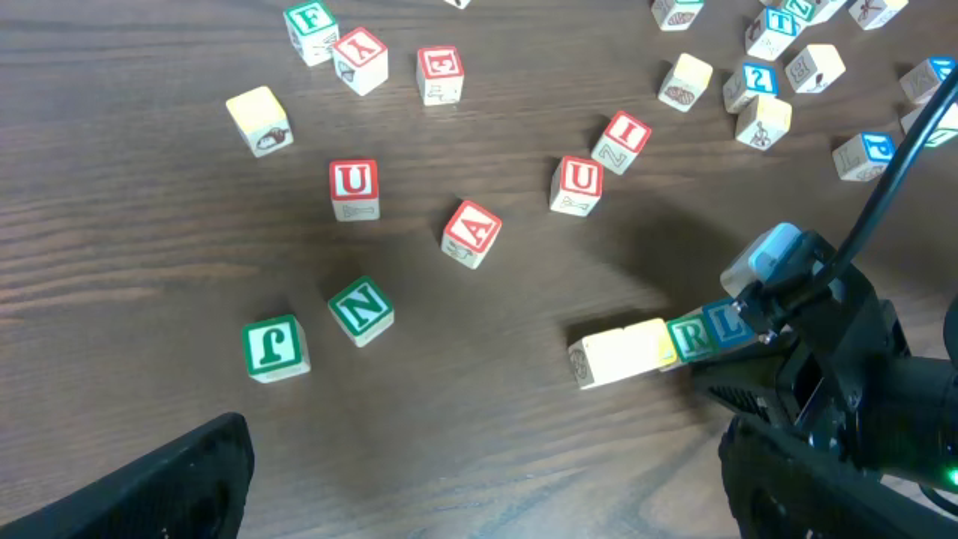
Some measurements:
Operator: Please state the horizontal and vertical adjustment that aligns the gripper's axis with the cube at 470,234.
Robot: You'd move 0.7 cm to the left and 4.5 cm down.
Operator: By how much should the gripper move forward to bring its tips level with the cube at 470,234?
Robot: That'd be 22.2 cm.
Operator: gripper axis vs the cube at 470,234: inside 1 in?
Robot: Nope.
